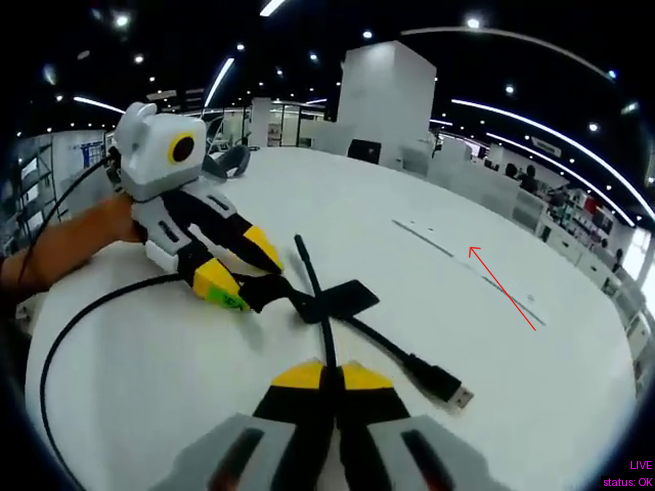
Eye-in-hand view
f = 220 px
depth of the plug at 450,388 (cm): 9.7
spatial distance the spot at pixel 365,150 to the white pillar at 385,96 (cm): 80.0
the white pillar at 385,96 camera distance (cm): 201.9
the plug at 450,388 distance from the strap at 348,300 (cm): 10.3
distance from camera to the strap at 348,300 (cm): 17.1
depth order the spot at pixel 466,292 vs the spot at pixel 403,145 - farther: spot at pixel 403,145
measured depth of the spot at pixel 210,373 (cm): 10.2
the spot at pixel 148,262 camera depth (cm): 17.8
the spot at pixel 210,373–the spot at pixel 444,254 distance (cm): 29.2
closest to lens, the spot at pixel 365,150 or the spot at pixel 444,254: spot at pixel 444,254
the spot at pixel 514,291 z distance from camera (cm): 20.7
